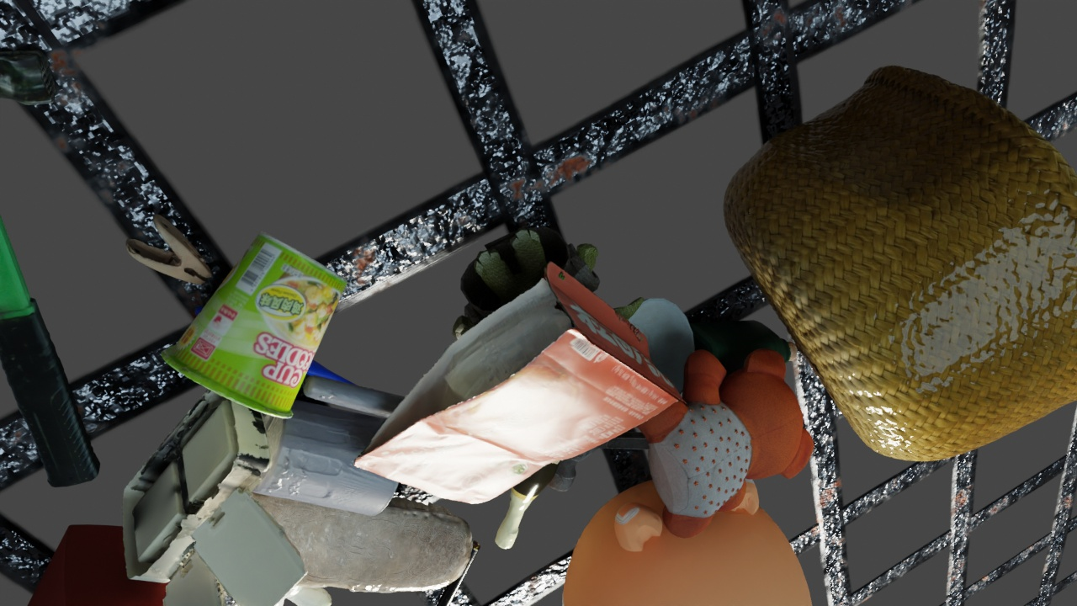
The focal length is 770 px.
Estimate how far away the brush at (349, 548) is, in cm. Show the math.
Edge pixels: (266, 515), (467, 524)
Real span parallel to the image plane ≈ 18.3 cm
Span in pixels = sqrt((467 - 266)^2 + (524 - 515)^2) = 201 px
Distance = focal length * real span / span in pixels = 770 * 18.3 / 201 = 70.1 cm
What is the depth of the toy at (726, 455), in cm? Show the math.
Edge pixels: (691, 354), (743, 499)
Real span parallel to the image plane ≈ 14.5 cm
Span in pixels = sqrt((743 - 691)^2 + (499 - 354)^2) = 154 px
Distance = focal length * real span / span in pixels = 770 * 14.5 / 154 = 72.5 cm
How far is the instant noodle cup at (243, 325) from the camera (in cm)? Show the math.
Edge pixels: (299, 251), (220, 396)
Real span parallel to the image plane ≈ 11.8 cm
Span in pixels = sqrt((299 - 220)^2 + (396 - 251)^2) = 165 px
Distance = focal length * real span / span in pixels = 770 * 11.8 / 165 = 55.1 cm
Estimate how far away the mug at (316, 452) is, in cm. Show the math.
Edge pixels: (269, 457), (397, 483)
Real span parallel to the image plane ≈ 10.8 cm
Span in pixels = sqrt((397 - 269)^2 + (483 - 457)^2) = 131 px
Distance = focal length * real span / span in pixels = 770 * 10.8 / 131 = 63.5 cm
